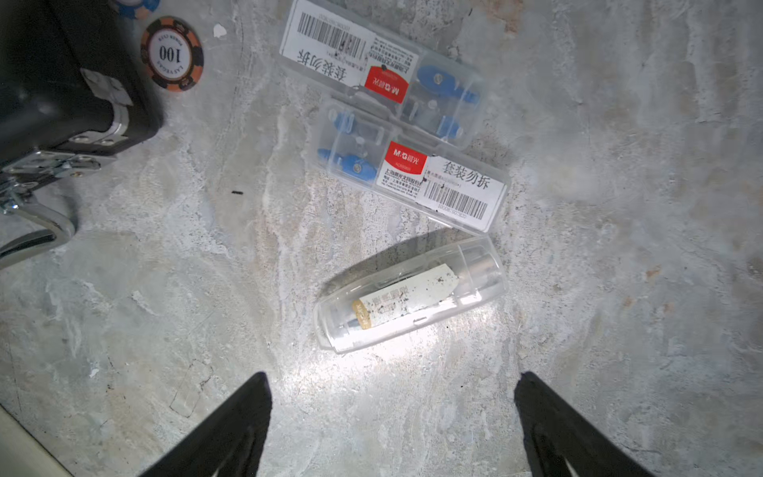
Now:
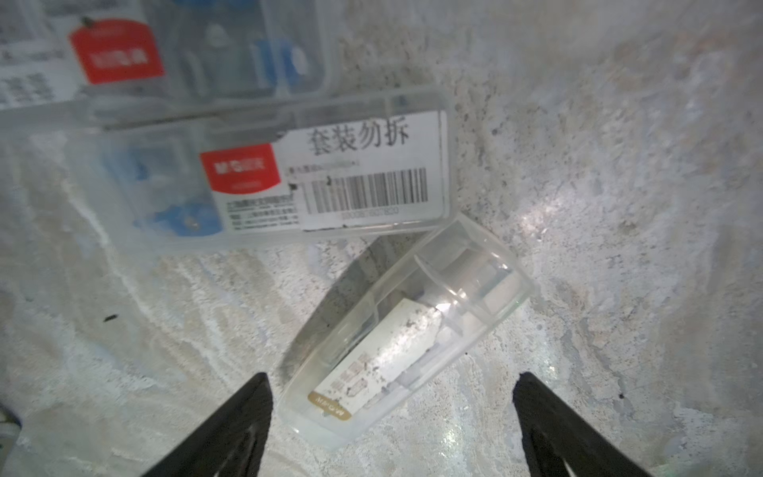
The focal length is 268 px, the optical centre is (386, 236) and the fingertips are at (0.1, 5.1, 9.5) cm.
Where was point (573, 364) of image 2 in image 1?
[503, 363]
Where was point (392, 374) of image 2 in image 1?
[413, 307]
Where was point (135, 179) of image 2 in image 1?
[347, 132]
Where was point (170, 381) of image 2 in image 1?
[239, 256]
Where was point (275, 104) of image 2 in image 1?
[438, 141]
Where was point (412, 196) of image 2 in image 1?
[475, 214]
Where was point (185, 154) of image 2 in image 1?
[383, 137]
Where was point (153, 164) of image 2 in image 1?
[362, 131]
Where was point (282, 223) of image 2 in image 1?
[407, 193]
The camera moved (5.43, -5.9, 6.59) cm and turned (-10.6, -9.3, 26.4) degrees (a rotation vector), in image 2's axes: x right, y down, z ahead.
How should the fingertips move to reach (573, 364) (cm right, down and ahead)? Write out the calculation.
In image 1: (503, 363)
Lens distortion: small
Without the rotation = (503, 363) rotated by (10.6, 9.3, -26.4) degrees = (587, 241)
Parallax in y = 241 - 364 = -123 px
Pixels from centre = 241 - 236 = 5 px
Depth = (focal length * move down - pixels from centre * move ahead) / parallax = (268 * (-5.9) - 5 * 6.59) / (-123) = (-1581.2 - 32.95) / (-123) = -1614.15 / (-123) = 13.1 cm
Right of the camera ≈ 9.1 cm
Down from the camera ≈ 5.9 cm
Offset = (right, down, depth) - fingertips = (9.1, 5.9, 13.1) - (0.1, 5.1, 9.5) = (9.0, 0.8, 3.6) cm
Is that point where the fingertips would close? no
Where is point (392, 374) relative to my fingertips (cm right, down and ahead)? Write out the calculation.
In image 1: (413, 307)
Lens distortion: small
Without the rotation = (413, 307) rotated by (10.6, 9.3, -26.4) degrees = (474, 230)
Parallax in y = 230 - 374 = -144 px
Pixels from centre = 230 - 236 = -6 px
Depth = (focal length * move down - pixels from centre * move ahead) / parallax = (268 * (-5.9) - (-6) * 6.59) / (-144) = (-1581.2 - (-39.54)) / (-144) = -1541.66 / (-144) = 10.7 cm
Right of the camera ≈ 0.2 cm
Down from the camera ≈ 5.1 cm
Offset = (right, down, depth) - fingertips = (0.2, 5.1, 10.7) - (0.1, 5.1, 9.5) = (0.1, 0.0, 1.2) cm
Is that point where the fingertips would close? maybe
